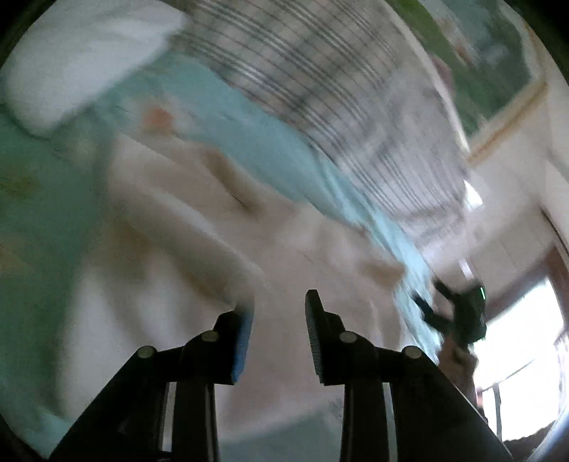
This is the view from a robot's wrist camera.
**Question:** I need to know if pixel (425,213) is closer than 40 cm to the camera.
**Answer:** No.

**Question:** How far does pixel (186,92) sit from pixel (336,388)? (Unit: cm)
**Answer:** 45.6 cm.

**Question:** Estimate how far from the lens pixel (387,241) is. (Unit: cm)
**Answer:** 57.7 cm.

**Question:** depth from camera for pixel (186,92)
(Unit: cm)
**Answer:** 25.6 cm.

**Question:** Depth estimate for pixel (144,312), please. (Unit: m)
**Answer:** 0.131 m.

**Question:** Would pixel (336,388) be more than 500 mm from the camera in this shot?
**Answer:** No.

